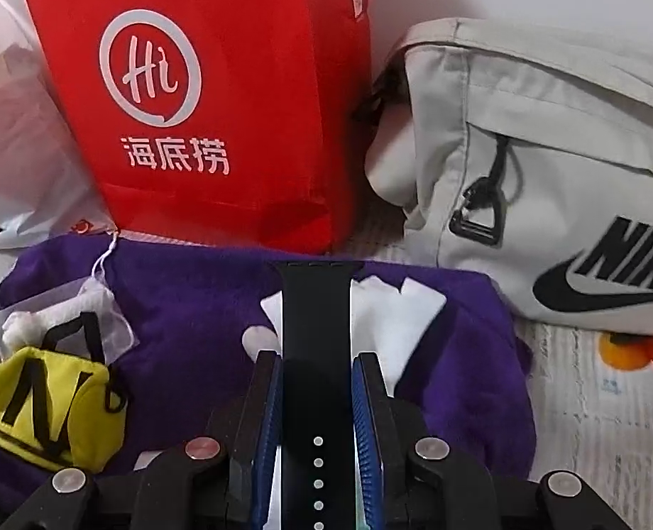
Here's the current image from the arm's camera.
the point at (531,57) distance from viewpoint (cm) ... 19.2
line length the point at (573,107) to the point at (502,514) (cm) ... 21.0
distant one of the point at (116,505), the point at (573,107) ... point at (573,107)
sensor-to-point at (42,192) distance (cm) ... 33.3
the point at (502,514) z distance from camera (cm) ... 6.2
the point at (592,311) depth (from camera) (cm) ... 24.0
the point at (156,62) distance from viewpoint (cm) ... 23.8
straight-line distance the point at (42,192) to the point at (531,57) (cm) ... 39.4
